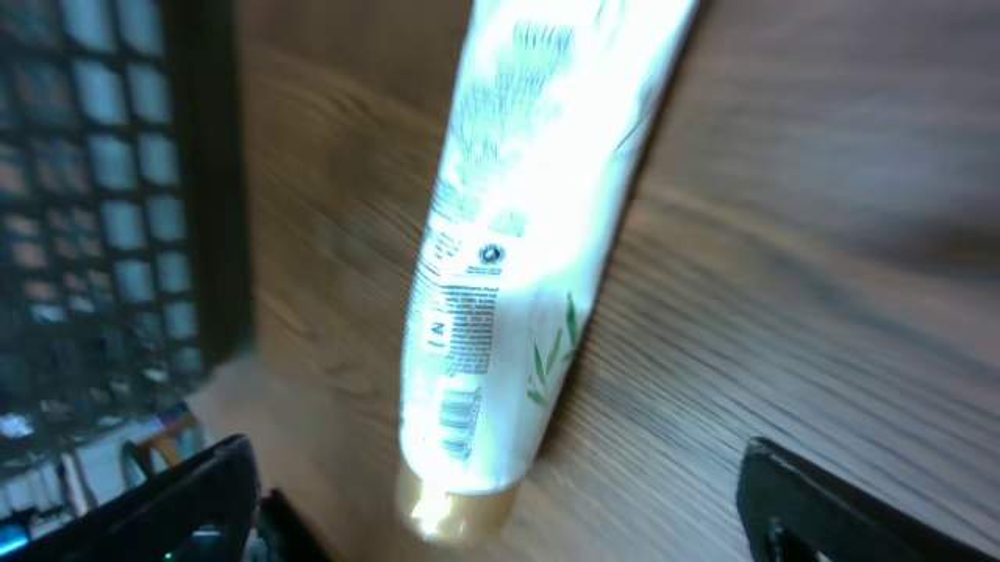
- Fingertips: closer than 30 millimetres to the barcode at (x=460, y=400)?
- Nope.
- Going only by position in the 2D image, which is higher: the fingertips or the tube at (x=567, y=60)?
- The tube at (x=567, y=60).
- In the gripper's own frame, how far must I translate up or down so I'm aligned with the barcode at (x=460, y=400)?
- Down 3 centimetres.
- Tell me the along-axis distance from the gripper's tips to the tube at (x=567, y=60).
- Approximately 7 centimetres.
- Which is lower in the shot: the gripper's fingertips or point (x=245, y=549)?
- Point (x=245, y=549).
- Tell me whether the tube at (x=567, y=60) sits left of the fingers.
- Nope.
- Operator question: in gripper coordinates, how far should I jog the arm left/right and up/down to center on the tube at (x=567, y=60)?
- Right 2 centimetres / up 7 centimetres.
